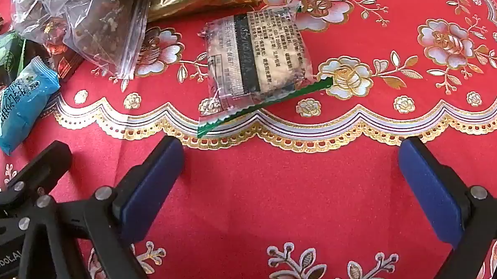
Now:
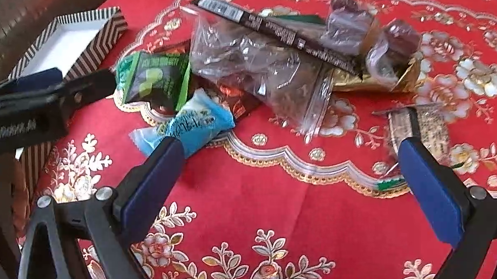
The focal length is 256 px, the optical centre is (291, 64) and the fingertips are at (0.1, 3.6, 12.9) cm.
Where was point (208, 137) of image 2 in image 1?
[40, 106]
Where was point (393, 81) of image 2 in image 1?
out of view
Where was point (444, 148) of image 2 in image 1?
[293, 60]
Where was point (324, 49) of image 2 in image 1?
out of view
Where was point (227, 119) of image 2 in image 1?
[53, 81]
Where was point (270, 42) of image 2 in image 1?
out of view
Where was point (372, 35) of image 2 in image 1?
out of view
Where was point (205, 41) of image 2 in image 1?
out of view
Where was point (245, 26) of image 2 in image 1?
out of view
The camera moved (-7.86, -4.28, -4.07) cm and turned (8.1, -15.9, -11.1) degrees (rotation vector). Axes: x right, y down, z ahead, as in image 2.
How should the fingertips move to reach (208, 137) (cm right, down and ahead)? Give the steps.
Match in image 1: (40, 106)
Lens distortion: too large to triangulate
Depth ≈ 19.2 cm
Right of the camera ≈ -6.6 cm
Down from the camera ≈ 5.9 cm
From the fingertips = (right, down, depth) − fingertips = (-6.6, 5.9, 19.2) − (0.1, 3.6, 12.9) = (-6.7, 2.3, 6.3) cm
Between the fingers? no
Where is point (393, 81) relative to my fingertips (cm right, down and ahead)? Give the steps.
Match in image 1: out of view, so can't triangulate
Depth ≈ 17.7 cm
Right of the camera ≈ 7.4 cm
Down from the camera ≈ 1.3 cm
From the fingertips = (right, down, depth) − fingertips = (7.4, 1.3, 17.7) − (0.1, 3.6, 12.9) = (7.3, -2.3, 4.8) cm
Between the fingers? no
